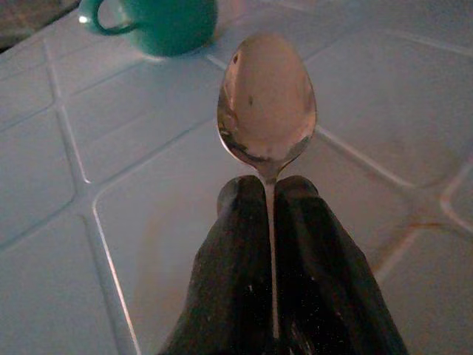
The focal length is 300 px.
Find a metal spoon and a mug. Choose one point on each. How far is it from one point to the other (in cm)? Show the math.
Metal spoon: pixel (267, 103), depth ≈ 11.7 cm
Mug: pixel (166, 24), depth ≈ 20.6 cm
Offset across the image ≈ 9.6 cm
Depth offset = 20.6 - 11.7 = 8.9 cm
Total distance = √(offset across the image² + depth offset²) = √(9.6² + 8.9²) = 13.1 cm
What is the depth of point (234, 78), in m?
0.12
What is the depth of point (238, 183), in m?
0.09
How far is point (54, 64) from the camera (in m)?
0.26
